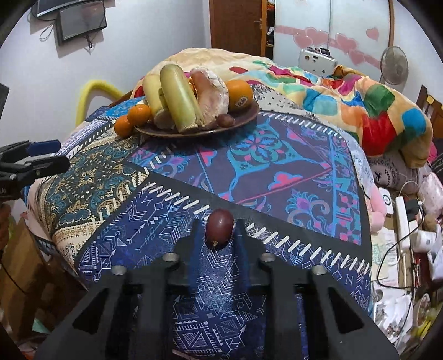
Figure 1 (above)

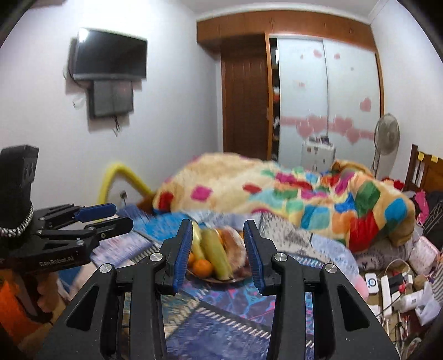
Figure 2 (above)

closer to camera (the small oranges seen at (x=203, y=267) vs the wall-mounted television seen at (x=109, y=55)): the small oranges
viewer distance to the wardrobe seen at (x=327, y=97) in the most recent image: 153.0 cm
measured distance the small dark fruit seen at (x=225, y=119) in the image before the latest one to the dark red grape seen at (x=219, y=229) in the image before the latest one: 12.8 cm
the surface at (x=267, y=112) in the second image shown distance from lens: 245.5 cm
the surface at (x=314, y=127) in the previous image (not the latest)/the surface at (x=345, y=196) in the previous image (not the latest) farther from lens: the surface at (x=314, y=127) in the previous image (not the latest)
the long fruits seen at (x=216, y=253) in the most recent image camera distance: 31.2 cm
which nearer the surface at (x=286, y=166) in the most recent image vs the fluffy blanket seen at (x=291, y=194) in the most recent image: the fluffy blanket seen at (x=291, y=194) in the most recent image
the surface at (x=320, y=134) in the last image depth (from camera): 173.5 cm
